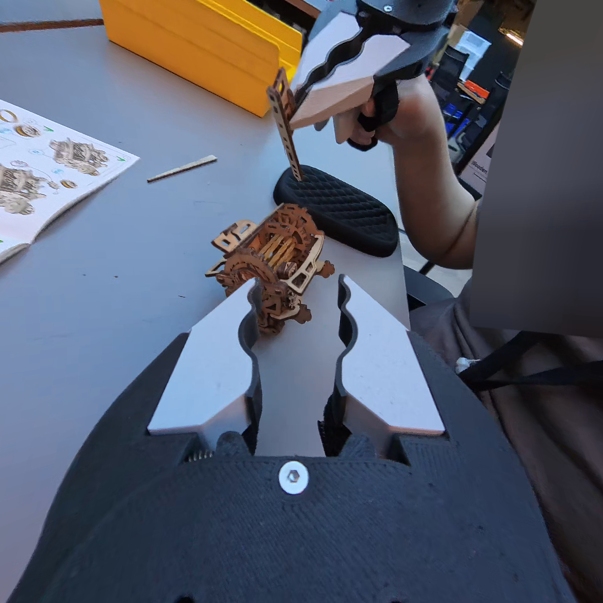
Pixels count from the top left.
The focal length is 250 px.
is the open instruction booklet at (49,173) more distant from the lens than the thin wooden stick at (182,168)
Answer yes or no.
no
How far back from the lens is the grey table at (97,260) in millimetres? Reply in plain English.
The depth of the grey table at (97,260) is 195 mm.
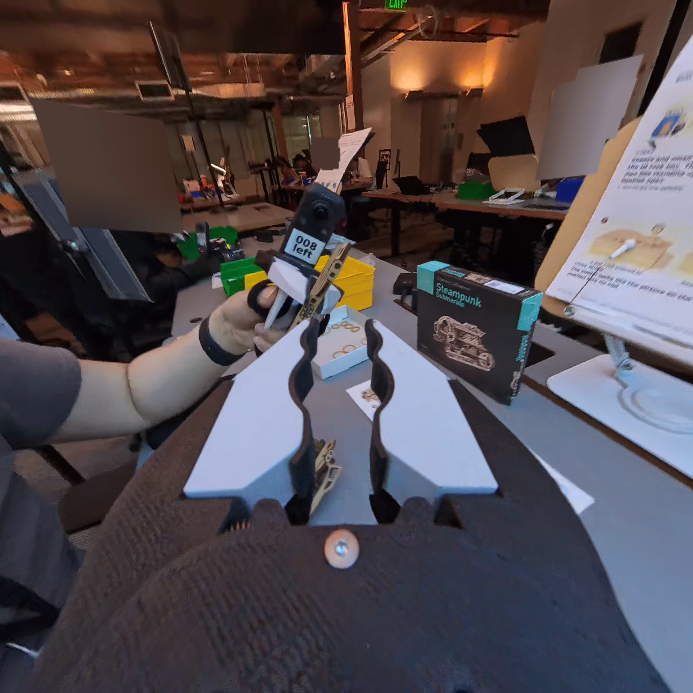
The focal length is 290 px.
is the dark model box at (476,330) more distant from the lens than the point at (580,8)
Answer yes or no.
no
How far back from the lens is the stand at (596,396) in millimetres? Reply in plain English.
The depth of the stand at (596,396) is 421 mm.
